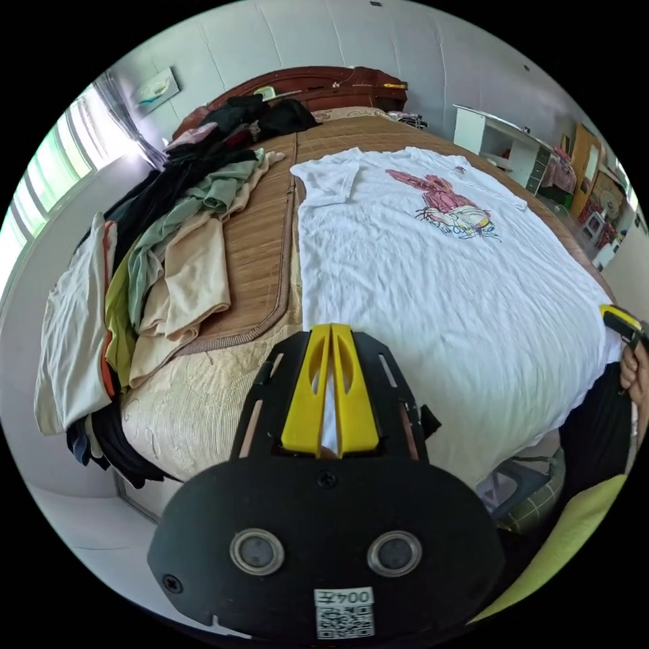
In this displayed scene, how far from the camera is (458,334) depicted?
0.606ft

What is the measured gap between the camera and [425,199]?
337 millimetres

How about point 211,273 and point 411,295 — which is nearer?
point 411,295

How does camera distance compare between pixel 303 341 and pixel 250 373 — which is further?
pixel 250 373

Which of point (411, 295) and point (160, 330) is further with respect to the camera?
point (160, 330)

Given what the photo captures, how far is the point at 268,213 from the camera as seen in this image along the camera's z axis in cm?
39.2

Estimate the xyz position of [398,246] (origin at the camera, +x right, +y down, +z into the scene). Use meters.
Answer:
(0.117, -0.140, 0.281)

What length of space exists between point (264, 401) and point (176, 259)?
0.43 metres

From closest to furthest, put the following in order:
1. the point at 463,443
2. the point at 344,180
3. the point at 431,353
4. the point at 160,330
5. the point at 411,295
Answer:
the point at 463,443 < the point at 431,353 < the point at 411,295 < the point at 160,330 < the point at 344,180

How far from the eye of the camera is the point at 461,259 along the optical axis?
0.25 metres

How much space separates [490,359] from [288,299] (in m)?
0.26

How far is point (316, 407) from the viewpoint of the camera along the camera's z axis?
0.239 feet

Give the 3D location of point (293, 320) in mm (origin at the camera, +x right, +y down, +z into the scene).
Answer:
(-42, -15, 240)

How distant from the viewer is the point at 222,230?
395 mm

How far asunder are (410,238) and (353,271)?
0.424ft

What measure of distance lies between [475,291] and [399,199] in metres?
0.27

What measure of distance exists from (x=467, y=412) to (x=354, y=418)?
14.7 centimetres

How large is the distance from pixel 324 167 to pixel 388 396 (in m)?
0.61

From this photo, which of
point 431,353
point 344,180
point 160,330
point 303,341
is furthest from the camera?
point 344,180

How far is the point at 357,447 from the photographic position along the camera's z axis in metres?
0.06

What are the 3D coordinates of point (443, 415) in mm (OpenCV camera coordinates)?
(107, 76, 145)

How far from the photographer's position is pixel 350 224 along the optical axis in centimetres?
31.9

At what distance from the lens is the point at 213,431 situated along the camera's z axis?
158 millimetres
